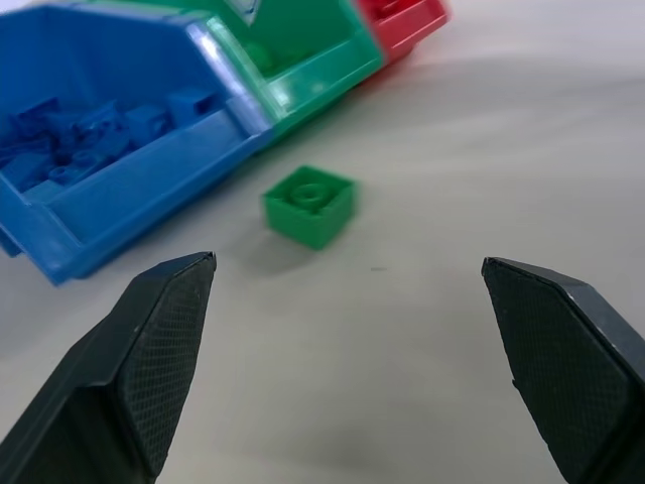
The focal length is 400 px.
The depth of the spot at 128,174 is 157 mm.
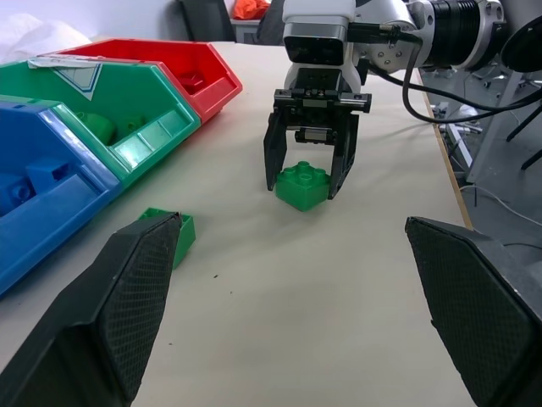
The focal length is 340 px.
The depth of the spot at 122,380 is 64 mm.
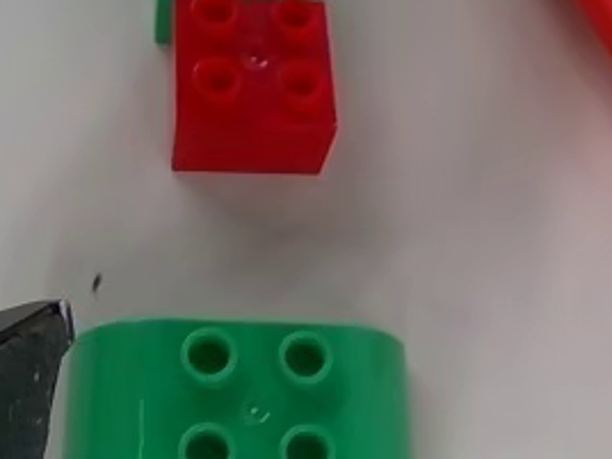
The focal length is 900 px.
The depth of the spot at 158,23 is 193 mm.
